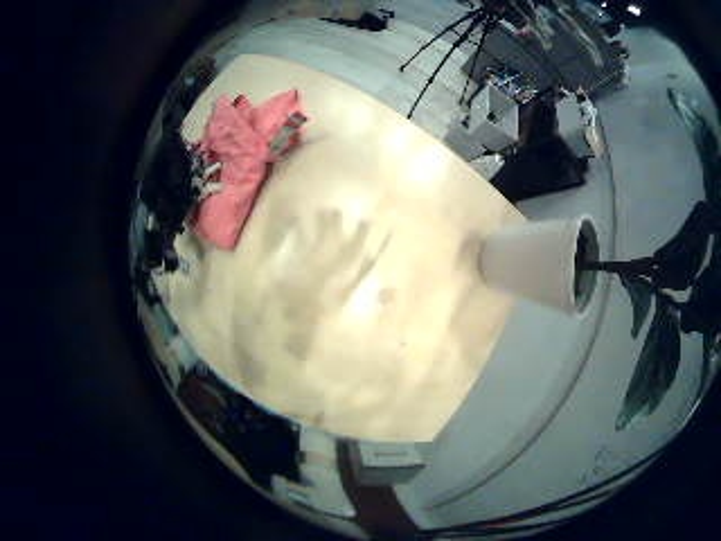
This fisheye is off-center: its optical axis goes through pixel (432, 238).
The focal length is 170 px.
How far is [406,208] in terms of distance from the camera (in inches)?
12.42

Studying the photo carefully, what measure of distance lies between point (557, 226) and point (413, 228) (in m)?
0.256

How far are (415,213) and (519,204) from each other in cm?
124.0

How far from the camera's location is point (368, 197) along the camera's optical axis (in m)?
0.287

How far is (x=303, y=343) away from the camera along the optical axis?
0.226 m

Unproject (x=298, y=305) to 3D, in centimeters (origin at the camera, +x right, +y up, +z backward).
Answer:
(-23.1, -11.6, -23.0)

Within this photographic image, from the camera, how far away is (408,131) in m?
0.321

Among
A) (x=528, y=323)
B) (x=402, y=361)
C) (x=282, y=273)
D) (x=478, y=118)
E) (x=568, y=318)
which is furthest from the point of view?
(x=478, y=118)

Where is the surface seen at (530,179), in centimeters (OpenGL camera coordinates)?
(68.9, 41.5, -104.8)

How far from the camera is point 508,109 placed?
3.500 ft

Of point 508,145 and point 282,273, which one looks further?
point 508,145

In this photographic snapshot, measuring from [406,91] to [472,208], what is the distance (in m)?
1.417

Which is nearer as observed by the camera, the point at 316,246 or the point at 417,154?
the point at 316,246

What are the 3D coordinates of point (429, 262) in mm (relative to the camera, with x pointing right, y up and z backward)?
(-7, -48, -331)

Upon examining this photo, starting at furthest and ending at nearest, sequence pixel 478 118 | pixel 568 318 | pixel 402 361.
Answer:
pixel 478 118 > pixel 568 318 > pixel 402 361

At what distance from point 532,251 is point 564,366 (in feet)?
2.226

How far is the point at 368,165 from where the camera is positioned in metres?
0.287

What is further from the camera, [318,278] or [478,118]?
[478,118]

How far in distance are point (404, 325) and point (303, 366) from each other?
225 mm

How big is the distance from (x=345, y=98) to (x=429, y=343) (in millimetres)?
553

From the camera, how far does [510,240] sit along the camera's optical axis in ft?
1.025

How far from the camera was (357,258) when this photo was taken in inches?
10.91

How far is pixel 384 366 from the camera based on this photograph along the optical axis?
0.930 feet
